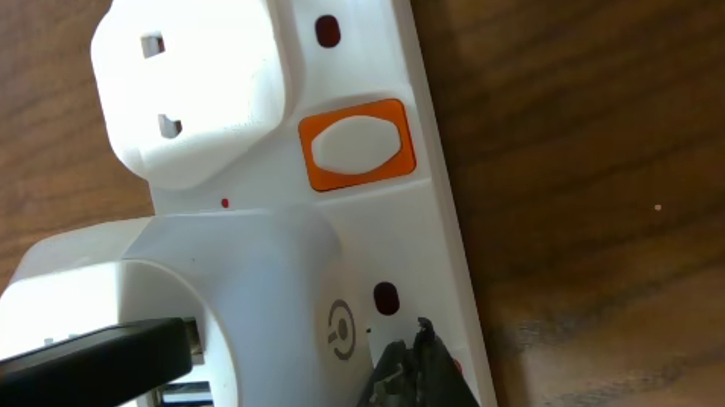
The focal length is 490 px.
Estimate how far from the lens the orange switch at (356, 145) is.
10.0 cm

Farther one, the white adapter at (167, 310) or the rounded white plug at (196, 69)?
The rounded white plug

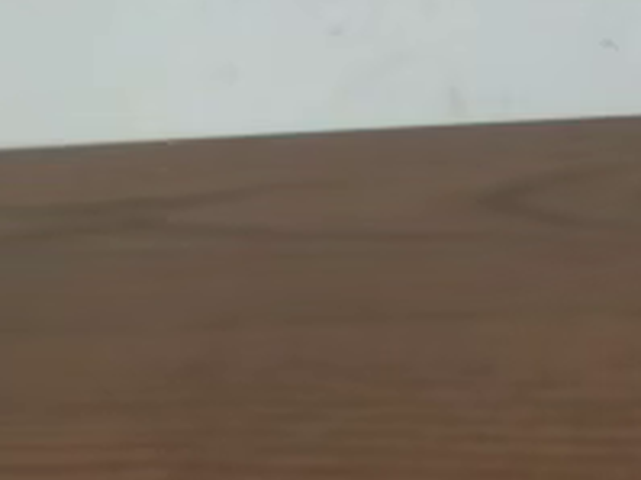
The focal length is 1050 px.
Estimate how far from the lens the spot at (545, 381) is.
38.9 cm

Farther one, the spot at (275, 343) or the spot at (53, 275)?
The spot at (53, 275)

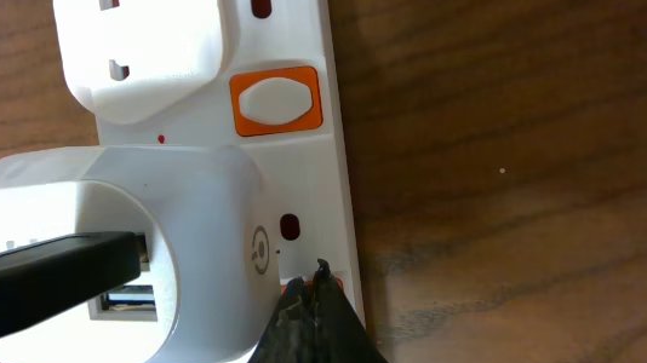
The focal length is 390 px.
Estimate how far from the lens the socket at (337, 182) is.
10.1 cm

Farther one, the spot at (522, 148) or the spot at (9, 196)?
The spot at (522, 148)

